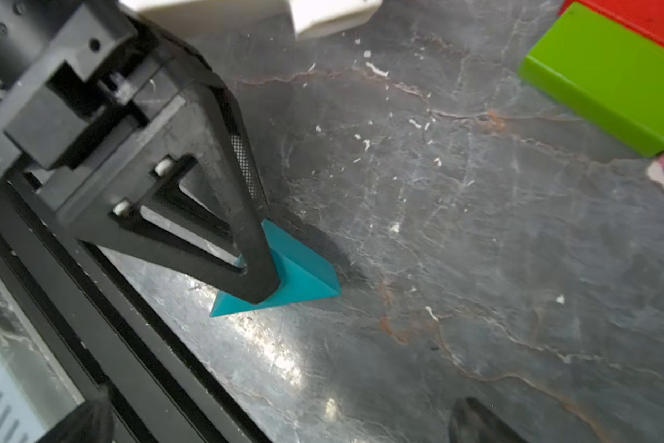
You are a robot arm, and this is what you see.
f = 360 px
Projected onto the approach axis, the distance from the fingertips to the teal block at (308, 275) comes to 0.059 meters.
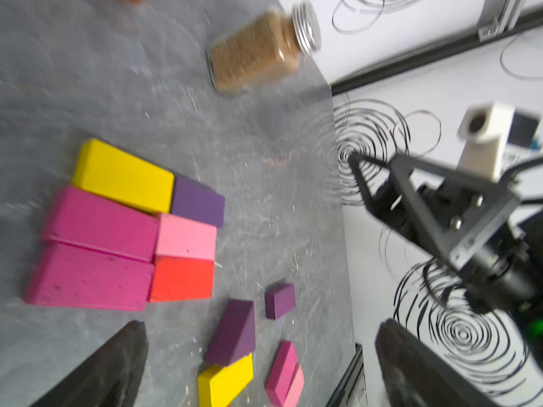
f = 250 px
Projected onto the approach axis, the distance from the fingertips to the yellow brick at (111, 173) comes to 0.081 meters.
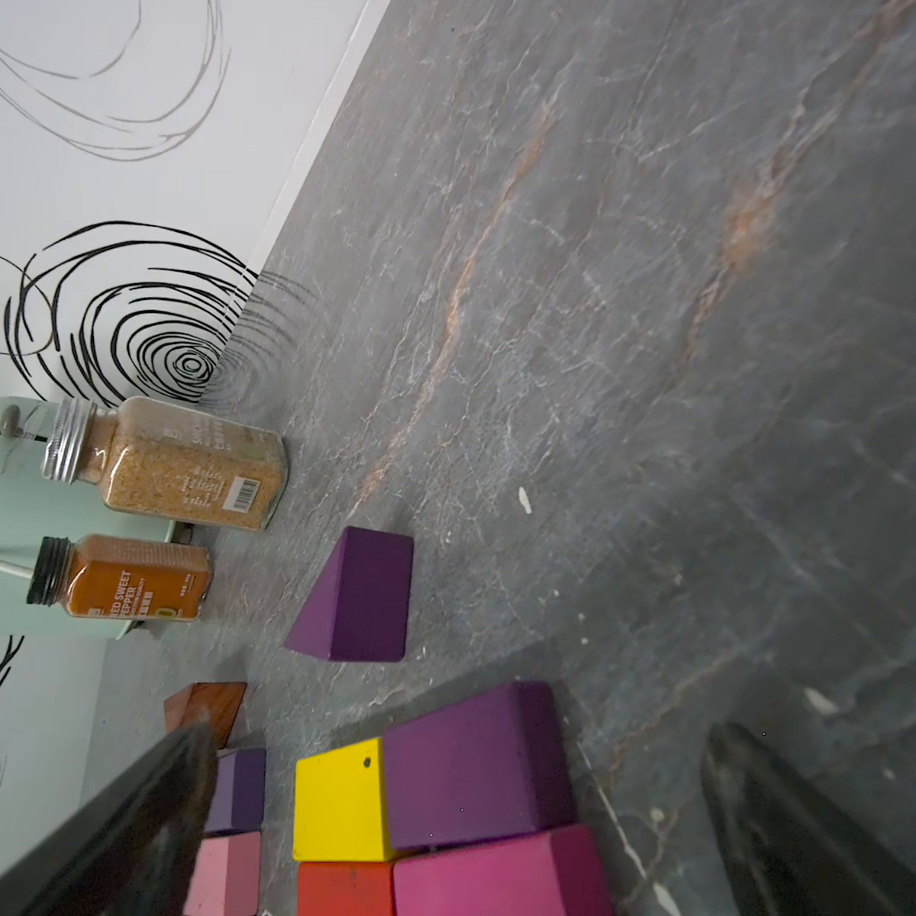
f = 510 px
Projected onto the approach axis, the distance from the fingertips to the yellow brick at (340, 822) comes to 0.036 meters.
